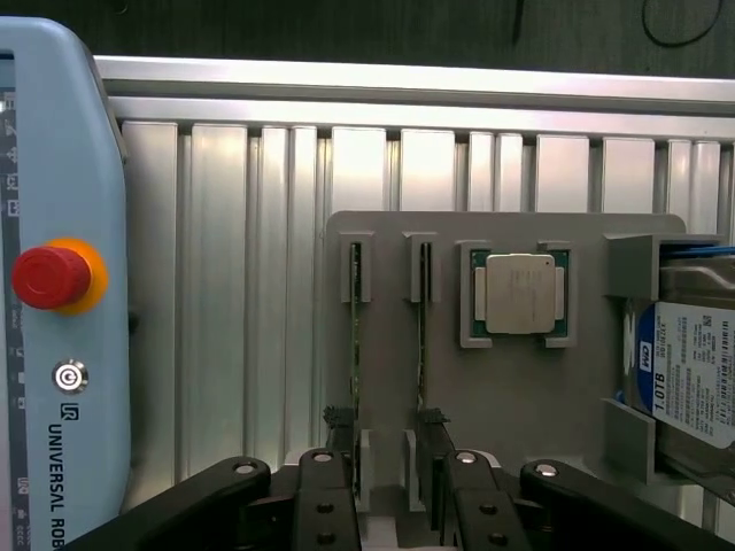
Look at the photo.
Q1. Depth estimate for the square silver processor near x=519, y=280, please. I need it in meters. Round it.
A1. Roughly 0.24 m.

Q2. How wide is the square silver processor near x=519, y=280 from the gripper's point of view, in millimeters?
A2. Something like 38 mm.

